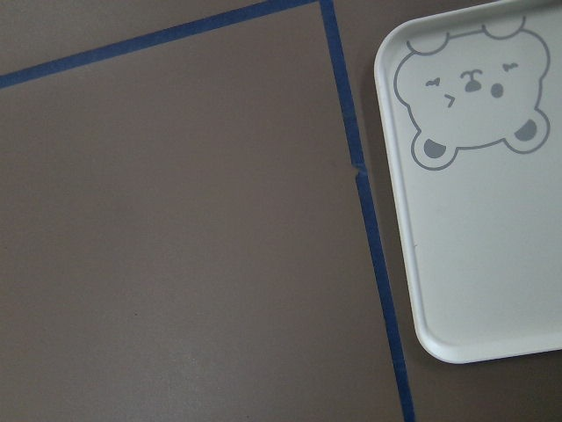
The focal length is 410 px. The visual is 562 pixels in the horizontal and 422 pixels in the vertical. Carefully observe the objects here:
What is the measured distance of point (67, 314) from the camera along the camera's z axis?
0.366 m

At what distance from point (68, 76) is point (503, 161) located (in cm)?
35.2

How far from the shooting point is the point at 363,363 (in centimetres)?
34.7

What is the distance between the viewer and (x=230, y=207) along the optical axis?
338 mm

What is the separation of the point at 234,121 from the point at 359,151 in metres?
0.103

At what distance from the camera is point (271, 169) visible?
1.083 feet

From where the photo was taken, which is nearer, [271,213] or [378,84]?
[378,84]

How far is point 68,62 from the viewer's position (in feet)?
1.090

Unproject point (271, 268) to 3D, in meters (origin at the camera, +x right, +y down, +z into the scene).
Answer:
(-0.008, 0.046, 0.342)

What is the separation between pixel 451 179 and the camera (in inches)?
12.46

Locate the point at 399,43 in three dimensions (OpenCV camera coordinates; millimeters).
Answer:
(88, -126, 303)

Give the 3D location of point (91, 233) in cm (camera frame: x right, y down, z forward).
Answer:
(-16.4, 1.7, 35.2)

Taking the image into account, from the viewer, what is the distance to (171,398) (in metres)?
0.368

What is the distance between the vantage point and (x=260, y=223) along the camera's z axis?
33.8 cm

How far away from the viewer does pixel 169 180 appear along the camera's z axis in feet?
1.113

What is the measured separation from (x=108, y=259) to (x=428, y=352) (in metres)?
0.280

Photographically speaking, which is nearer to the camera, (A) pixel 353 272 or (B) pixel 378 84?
(B) pixel 378 84

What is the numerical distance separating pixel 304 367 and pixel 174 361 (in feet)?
0.378

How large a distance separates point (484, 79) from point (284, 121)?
152 mm

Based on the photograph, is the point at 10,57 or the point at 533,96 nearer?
the point at 533,96

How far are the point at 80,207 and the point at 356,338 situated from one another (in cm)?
26.0
